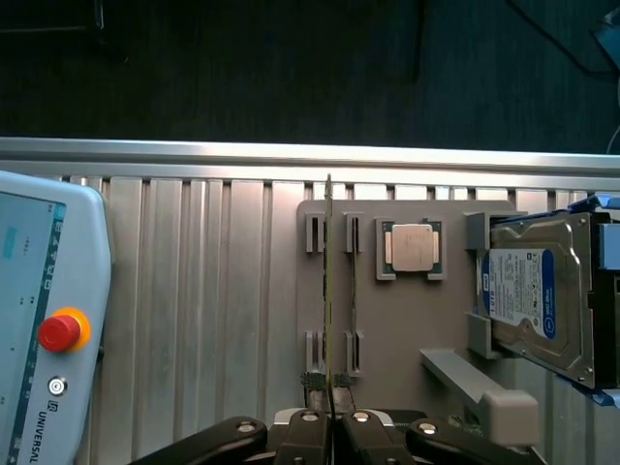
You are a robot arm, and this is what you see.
Consider two statements: the square silver processor at column 412, row 239 is to the right of the hard drive at column 547, row 271, and the square silver processor at column 412, row 239 is to the left of the hard drive at column 547, row 271. Which statement fails, the second claim or the first claim?
A. the first claim B. the second claim
A
In photo terms, if a rope tied to the square silver processor at column 412, row 239 is pulled leftwards, does the square silver processor at column 412, row 239 move toward the centre or away from the centre?
A. toward the centre B. away from the centre
A
Looking from the camera, where would a wedge on the hard drive at column 547, row 271 stop it from drifting sideways into the red stop button at column 59, row 331, right or left?
A. right B. left
B
